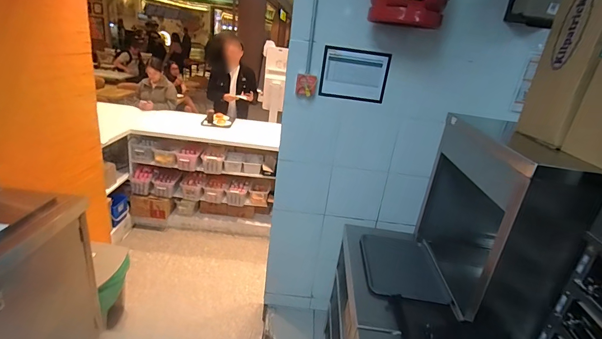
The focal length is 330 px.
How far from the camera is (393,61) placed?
1.53 meters

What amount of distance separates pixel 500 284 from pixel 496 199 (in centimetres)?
26.7

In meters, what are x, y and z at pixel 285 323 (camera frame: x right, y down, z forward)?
(-0.088, 0.893, 1.926)

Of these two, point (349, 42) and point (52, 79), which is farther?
point (52, 79)

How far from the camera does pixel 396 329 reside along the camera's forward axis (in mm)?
1013

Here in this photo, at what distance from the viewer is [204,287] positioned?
2416 mm

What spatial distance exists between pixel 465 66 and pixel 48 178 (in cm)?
213.6

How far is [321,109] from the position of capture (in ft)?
5.35

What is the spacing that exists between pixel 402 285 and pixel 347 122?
0.81m

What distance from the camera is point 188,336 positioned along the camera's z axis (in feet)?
6.02

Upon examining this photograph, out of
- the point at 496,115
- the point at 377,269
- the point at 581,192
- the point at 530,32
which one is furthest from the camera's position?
the point at 496,115

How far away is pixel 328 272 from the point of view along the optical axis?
1936 mm

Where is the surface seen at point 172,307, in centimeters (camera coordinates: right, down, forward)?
(-81.7, 87.8, 212.3)

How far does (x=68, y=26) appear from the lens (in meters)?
1.75

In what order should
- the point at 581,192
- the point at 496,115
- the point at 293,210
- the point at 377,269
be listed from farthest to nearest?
the point at 293,210
the point at 496,115
the point at 377,269
the point at 581,192

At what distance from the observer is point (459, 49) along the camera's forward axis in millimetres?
1500

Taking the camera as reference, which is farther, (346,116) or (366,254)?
(346,116)

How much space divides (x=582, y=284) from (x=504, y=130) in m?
0.95

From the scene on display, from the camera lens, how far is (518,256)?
99.1 cm

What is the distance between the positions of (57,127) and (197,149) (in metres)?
1.17

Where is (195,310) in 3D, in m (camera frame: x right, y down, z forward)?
(-0.664, 0.889, 2.104)

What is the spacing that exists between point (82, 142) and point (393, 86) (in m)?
1.75

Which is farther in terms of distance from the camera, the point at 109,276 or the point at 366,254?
the point at 109,276
